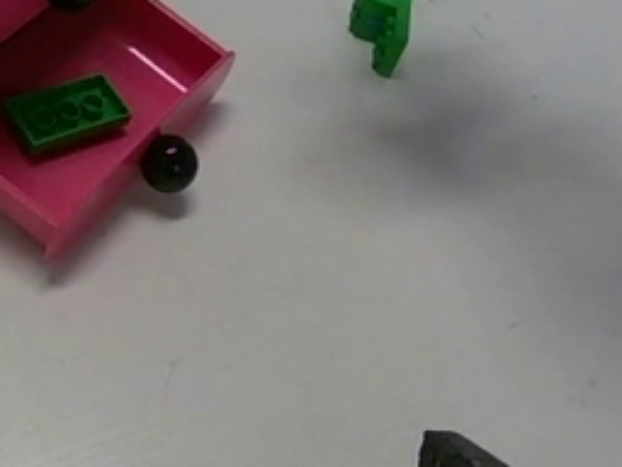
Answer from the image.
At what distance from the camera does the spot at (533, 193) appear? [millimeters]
632 mm
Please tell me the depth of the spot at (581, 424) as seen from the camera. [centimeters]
52.2 cm
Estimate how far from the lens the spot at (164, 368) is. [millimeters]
452 mm
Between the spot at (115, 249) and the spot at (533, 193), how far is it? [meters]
0.283 m
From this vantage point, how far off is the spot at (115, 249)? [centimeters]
48.7 cm
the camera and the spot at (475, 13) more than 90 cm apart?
No
